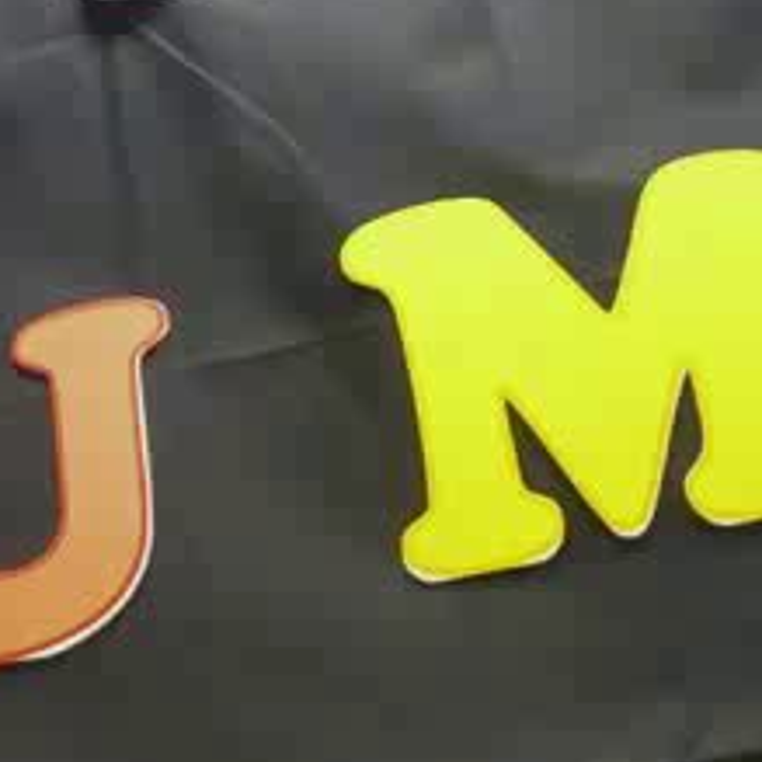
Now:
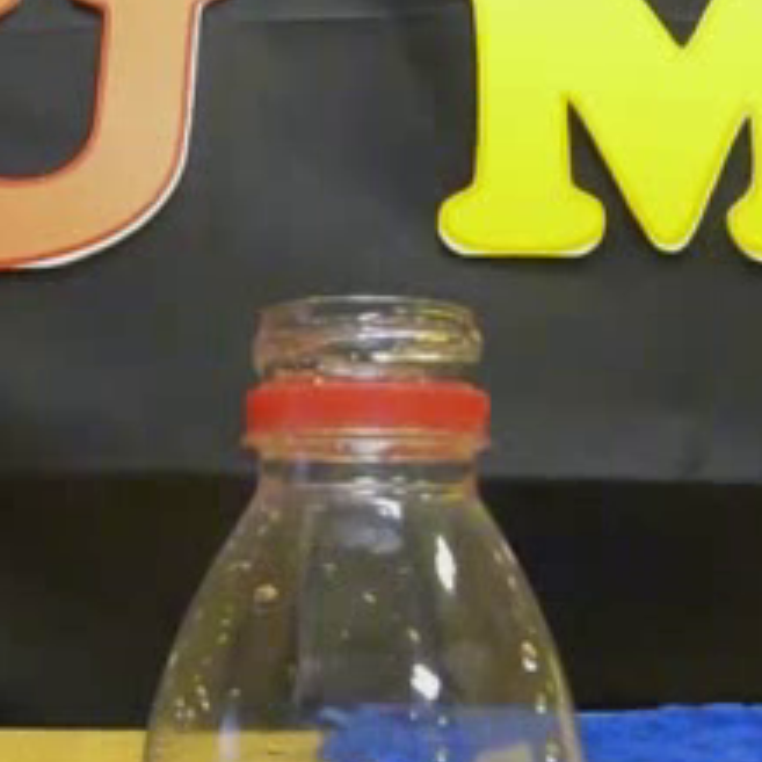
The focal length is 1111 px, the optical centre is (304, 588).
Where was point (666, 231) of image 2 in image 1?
[624, 516]
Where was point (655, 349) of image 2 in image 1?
[634, 636]
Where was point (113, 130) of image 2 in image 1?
[81, 507]
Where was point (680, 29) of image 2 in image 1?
[602, 290]
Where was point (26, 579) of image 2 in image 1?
out of view
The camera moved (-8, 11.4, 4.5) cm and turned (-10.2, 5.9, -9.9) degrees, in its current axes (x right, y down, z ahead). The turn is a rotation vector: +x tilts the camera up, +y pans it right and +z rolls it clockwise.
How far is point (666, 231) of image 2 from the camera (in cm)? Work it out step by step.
Match in image 1: (624, 516)
Lens distortion: too large to triangulate
Depth by eye: about 66.6 cm
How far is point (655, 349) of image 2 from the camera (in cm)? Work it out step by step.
Match in image 1: (634, 636)
Lens distortion: too large to triangulate
Depth by eye: about 67.4 cm
